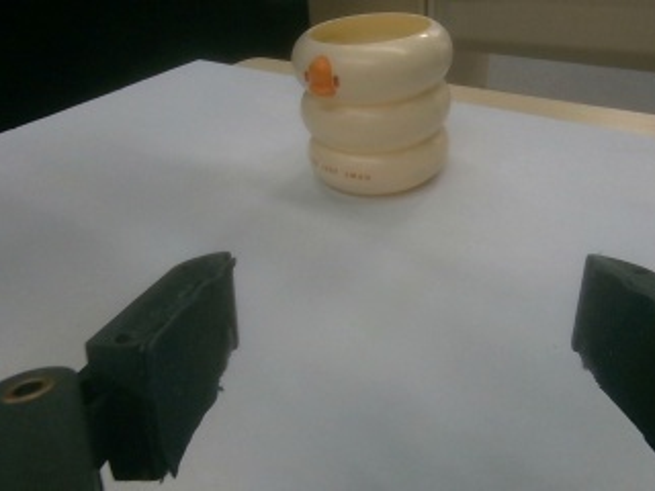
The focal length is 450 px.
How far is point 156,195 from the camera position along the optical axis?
13.71 inches

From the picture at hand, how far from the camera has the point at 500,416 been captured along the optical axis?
6.88 inches

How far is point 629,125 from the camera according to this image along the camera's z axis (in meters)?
0.385

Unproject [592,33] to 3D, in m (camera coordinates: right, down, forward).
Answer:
(0.869, -0.696, 1.379)

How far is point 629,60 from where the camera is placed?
53.33 inches

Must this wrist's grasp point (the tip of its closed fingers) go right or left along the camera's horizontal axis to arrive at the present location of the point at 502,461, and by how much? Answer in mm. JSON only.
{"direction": "right", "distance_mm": 47}

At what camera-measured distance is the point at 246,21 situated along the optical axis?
3.659 feet

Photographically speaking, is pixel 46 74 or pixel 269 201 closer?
pixel 269 201

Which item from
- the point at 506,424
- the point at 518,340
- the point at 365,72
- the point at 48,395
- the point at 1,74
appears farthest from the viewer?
the point at 1,74

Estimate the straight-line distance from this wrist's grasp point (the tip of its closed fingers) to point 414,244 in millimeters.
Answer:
158

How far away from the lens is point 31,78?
73.9 centimetres

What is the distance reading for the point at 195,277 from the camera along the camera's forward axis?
0.085m

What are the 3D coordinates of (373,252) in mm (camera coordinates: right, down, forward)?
(28, 4, 265)

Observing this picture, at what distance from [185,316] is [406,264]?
19.1 cm

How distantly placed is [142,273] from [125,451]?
8.76 inches

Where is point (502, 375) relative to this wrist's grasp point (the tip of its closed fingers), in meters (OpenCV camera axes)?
(0.058, 0.051, 0.078)

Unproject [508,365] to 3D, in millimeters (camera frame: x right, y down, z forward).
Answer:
(81, 54, 192)

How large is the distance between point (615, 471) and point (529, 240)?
135 millimetres

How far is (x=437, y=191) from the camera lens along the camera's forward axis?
307 millimetres

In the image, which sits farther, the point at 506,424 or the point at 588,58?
the point at 588,58

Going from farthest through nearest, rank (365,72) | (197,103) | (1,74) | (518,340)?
1. (1,74)
2. (197,103)
3. (365,72)
4. (518,340)

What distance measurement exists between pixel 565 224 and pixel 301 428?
0.197 m

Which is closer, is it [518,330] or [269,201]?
[518,330]

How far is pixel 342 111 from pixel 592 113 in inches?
11.56

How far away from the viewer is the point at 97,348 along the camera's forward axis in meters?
0.065

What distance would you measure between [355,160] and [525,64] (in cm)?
158.4

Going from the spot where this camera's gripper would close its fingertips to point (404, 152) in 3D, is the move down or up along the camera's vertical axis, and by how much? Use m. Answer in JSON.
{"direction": "up", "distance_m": 0.068}
